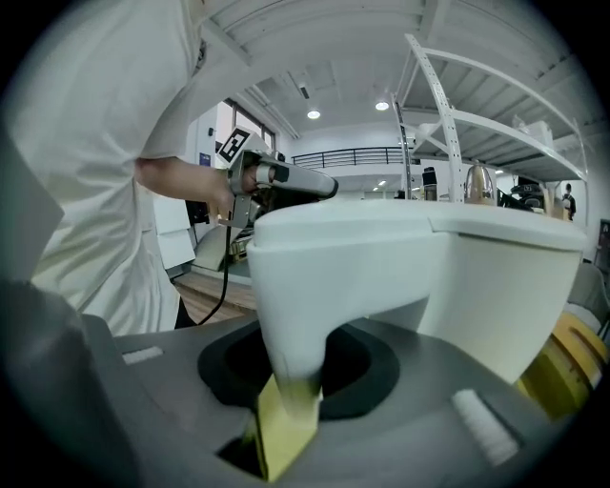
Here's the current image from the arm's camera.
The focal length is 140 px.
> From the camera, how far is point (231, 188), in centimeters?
19.2 cm
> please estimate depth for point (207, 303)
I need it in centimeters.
141.6 cm
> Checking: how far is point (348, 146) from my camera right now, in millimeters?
6039 mm
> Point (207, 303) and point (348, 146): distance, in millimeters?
7708 mm
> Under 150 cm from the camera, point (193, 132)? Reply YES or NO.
NO
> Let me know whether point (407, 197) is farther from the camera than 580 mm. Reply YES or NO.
YES
